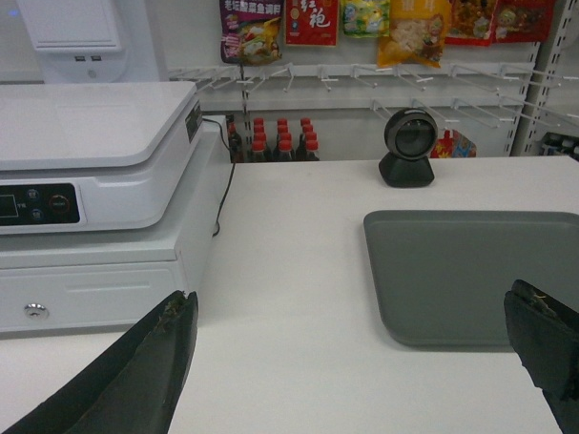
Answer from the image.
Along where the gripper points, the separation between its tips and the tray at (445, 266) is 31.3 centimeters.
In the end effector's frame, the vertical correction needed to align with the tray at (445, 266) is 23.7 centimeters down.
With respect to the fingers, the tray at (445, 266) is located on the right.
